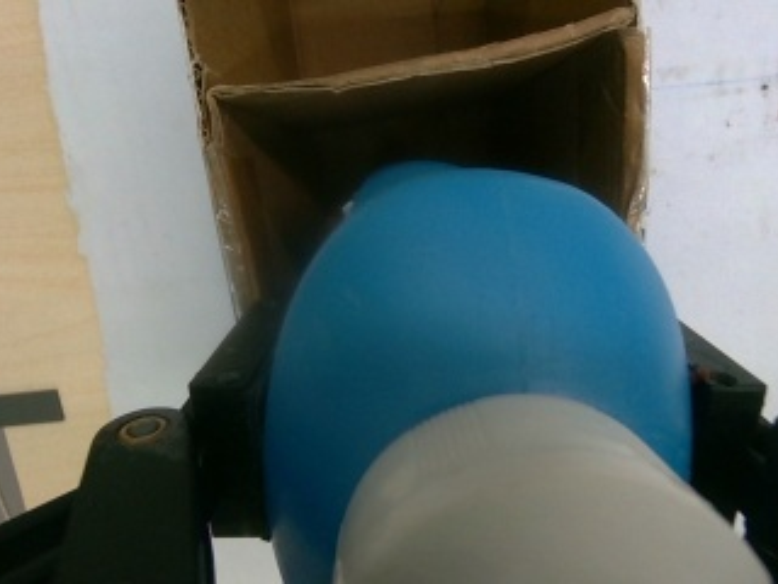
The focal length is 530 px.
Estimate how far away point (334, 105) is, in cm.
15.3
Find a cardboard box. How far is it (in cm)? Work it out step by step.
Pixel: (346, 86)
Opposite edges: (205, 155), (641, 81)
Size in the image = sqrt((641 - 205)^2 + (155 - 81)^2) = 442 px
Physical size: about 10.0 cm
Depth = focal length * physical size / size in the image = 530 * 10.0 / 442 = 12.0 cm
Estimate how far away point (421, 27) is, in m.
0.263
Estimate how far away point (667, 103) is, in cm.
27.5
